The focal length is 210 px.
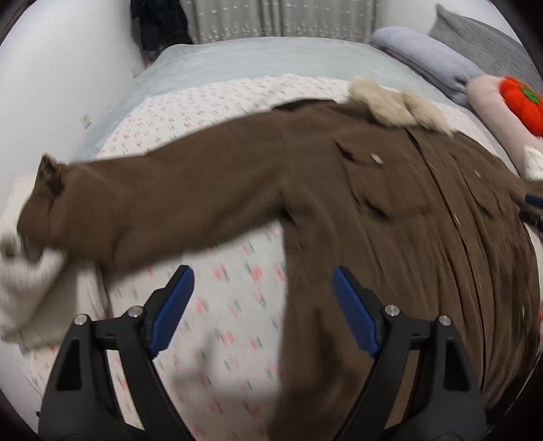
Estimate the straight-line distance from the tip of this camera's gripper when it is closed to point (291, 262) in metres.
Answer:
0.08

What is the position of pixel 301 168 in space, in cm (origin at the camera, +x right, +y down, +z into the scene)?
(5.0, -6.8, 27.1)

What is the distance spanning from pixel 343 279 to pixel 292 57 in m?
0.86

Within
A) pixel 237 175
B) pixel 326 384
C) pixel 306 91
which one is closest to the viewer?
pixel 326 384

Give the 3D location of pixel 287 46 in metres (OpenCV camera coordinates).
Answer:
(0.117, -0.858, 0.773)

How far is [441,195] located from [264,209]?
0.28 metres

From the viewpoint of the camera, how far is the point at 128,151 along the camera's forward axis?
0.34 metres

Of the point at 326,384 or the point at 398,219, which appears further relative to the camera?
the point at 398,219

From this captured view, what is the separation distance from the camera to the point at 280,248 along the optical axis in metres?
0.23

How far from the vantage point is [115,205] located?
0.744 ft

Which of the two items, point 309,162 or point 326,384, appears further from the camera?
point 309,162

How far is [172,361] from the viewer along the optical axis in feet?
0.53

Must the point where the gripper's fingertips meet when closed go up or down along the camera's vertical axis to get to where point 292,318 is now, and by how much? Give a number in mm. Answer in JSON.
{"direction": "down", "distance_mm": 52}

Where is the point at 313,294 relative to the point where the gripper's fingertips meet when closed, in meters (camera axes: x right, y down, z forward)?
(0.046, 0.035, 0.051)

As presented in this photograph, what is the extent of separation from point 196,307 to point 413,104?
20.87 inches

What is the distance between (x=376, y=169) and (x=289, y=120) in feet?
0.52

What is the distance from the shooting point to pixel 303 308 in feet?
0.57

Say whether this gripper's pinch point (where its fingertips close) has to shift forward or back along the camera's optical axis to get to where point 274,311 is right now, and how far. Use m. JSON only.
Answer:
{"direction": "forward", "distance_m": 0.059}

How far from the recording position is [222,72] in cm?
55.4

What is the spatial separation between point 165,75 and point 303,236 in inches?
33.70

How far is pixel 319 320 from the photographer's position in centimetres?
16.5

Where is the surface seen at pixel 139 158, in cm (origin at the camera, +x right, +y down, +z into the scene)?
(-20.9, -10.2, 29.9)

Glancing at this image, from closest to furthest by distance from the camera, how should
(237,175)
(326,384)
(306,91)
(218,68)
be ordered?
(326,384) < (237,175) < (306,91) < (218,68)

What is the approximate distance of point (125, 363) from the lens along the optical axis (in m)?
0.04

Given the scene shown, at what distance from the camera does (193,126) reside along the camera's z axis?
14.40 inches

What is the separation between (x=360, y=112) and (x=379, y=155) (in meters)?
0.11
